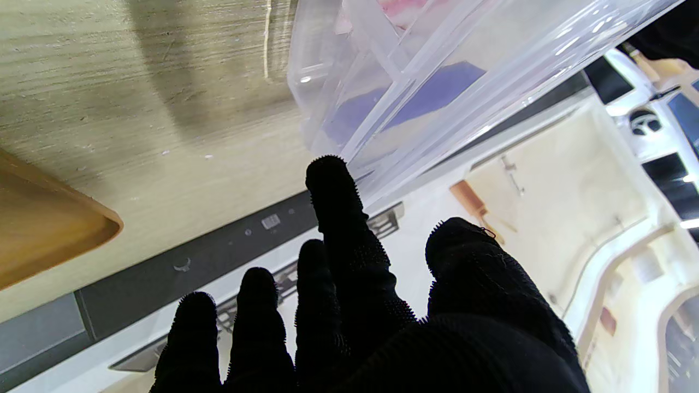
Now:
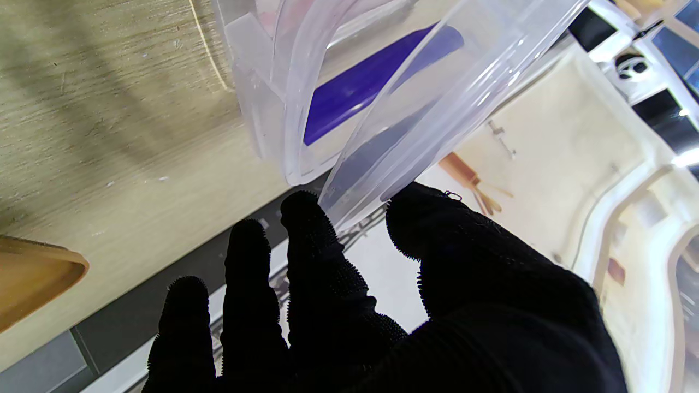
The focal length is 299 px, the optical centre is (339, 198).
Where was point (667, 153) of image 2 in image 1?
[670, 214]
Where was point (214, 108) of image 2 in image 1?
[272, 99]
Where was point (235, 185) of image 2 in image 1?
[262, 176]
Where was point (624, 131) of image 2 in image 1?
[631, 186]
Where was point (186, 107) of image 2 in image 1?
[251, 92]
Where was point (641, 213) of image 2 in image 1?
[638, 267]
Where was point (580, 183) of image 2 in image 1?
[583, 229]
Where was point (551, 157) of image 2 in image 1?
[558, 200]
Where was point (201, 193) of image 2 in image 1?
[232, 177]
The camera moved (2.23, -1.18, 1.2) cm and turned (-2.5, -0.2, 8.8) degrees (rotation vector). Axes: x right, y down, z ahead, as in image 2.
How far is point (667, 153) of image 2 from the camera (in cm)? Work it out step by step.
Same point in image 1: (670, 214)
Lens distortion: too large to triangulate
Depth by eye ≈ 81.6 cm
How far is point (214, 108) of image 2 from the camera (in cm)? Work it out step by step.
Same point in image 1: (272, 99)
Lens distortion: small
Without the rotation = (272, 99) rotated by (2.5, 0.2, -8.8) degrees = (257, 96)
Disparity in x = 257 - 214 = 43 px
Pixels from centre = 257 - 339 = -82 px
Depth = (focal length * move right - pixels from centre * move ahead) / disparity = (299 * 2.23 - (-82) * 1.2) / 43 = (666.77 - (-98.4)) / 43 = 765.17 / 43 = 17.8 cm
